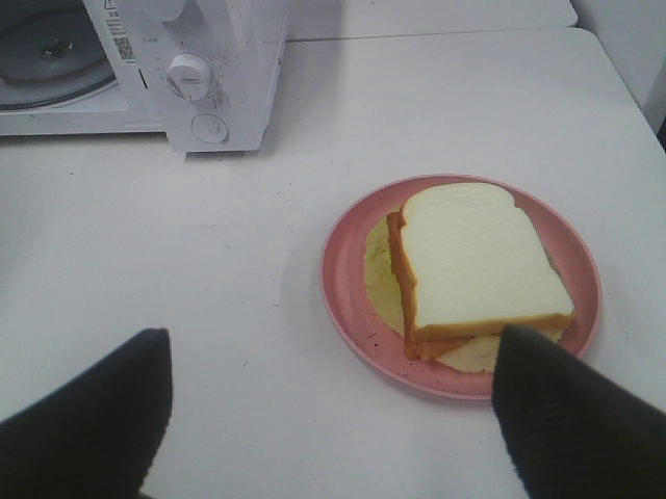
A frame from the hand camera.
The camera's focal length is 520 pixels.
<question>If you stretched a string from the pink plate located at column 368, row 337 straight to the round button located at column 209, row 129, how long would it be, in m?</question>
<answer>0.261 m</answer>
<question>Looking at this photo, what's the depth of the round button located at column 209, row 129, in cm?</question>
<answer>51.1 cm</answer>
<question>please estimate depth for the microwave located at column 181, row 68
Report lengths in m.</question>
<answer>0.445 m</answer>
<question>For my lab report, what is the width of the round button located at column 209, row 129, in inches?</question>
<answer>1.4 in</answer>
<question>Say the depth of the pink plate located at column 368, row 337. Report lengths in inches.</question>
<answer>15.5 in</answer>
